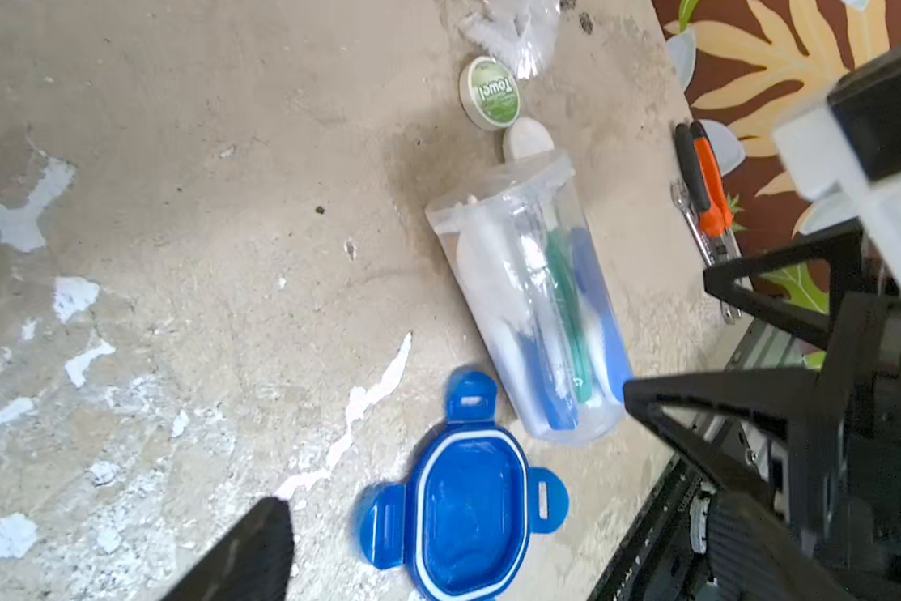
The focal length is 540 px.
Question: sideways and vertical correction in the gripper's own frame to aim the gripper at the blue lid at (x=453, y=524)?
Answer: left: 3.0cm, down: 17.3cm

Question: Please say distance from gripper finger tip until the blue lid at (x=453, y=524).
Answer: roughly 21.5cm

